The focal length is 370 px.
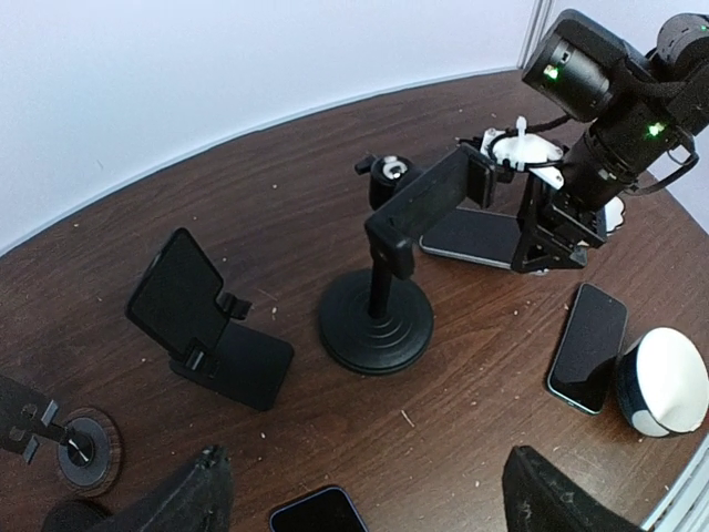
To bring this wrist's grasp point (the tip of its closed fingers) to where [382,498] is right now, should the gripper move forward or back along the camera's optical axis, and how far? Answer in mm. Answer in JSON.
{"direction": "forward", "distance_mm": 186}

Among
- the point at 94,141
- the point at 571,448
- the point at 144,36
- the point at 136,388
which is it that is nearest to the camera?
the point at 571,448

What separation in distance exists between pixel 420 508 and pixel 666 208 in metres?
0.596

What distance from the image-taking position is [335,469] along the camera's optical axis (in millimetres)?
292

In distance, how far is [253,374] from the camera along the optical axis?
0.328m

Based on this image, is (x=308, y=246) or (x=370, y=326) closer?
(x=370, y=326)

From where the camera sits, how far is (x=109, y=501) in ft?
0.837

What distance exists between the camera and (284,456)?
29.6cm

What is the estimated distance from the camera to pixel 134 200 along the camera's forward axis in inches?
17.87

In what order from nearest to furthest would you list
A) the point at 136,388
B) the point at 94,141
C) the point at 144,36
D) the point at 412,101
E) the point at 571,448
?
the point at 571,448 → the point at 136,388 → the point at 144,36 → the point at 94,141 → the point at 412,101

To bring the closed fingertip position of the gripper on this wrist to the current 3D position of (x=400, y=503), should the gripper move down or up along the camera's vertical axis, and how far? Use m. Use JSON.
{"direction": "down", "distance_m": 0.140}

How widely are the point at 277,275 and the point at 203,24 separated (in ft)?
1.154

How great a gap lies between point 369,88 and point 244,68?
23.3 centimetres

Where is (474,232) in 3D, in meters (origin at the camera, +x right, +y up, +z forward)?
(0.126, 0.051, 0.414)

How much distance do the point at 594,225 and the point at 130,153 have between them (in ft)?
1.958

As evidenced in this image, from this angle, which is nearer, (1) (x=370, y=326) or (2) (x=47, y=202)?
(1) (x=370, y=326)

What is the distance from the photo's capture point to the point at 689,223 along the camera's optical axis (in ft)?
1.541

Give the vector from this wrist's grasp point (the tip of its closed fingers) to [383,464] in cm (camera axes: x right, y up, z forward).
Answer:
(1.6, -11.0, 20.2)

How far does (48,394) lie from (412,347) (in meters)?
0.410

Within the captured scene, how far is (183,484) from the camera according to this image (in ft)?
0.225

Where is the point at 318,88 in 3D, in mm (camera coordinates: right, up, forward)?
(-76, 310, 559)

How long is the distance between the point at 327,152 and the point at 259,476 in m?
0.412

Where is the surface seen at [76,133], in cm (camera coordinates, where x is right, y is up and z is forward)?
(-40.3, 20.0, 39.0)

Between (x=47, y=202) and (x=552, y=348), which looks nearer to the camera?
(x=552, y=348)

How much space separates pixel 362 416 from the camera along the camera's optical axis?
319mm

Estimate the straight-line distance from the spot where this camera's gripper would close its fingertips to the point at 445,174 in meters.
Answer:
0.140

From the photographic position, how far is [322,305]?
36.4 cm
